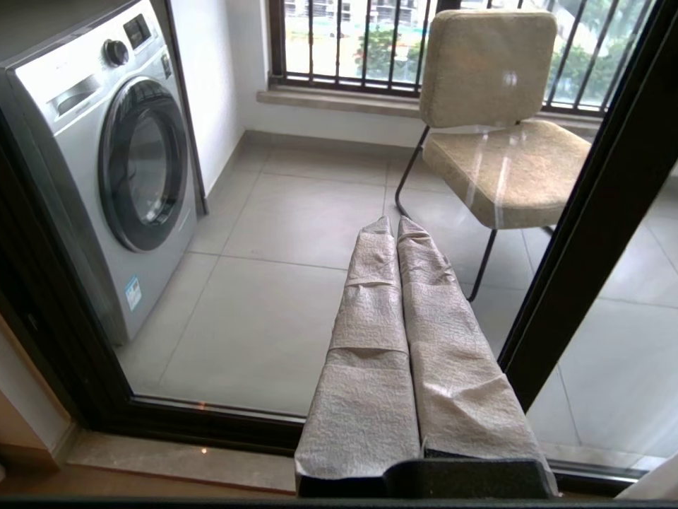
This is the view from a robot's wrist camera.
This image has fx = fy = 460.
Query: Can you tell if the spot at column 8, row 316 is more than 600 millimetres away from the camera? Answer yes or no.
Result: Yes
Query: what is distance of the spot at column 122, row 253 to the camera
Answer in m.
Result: 1.254 metres
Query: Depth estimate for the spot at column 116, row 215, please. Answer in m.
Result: 1.187 metres
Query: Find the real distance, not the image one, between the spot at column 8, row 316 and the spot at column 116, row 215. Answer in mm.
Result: 364 millimetres
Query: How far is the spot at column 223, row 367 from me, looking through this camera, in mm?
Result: 1393 millimetres
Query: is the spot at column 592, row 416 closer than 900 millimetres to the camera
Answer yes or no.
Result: No
